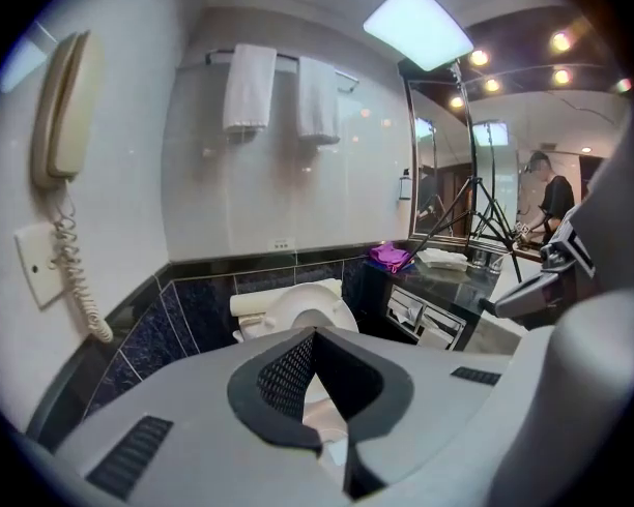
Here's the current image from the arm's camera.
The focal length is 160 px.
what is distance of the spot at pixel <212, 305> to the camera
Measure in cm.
It's about 51.8 cm away.
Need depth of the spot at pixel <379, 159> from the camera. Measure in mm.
The camera is 656 mm from the spot at pixel <379, 159>.
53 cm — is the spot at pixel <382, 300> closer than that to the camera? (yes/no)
no
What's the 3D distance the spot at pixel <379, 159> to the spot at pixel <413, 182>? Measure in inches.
12.0 in or so.
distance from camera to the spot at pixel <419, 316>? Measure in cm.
About 51.0 cm.
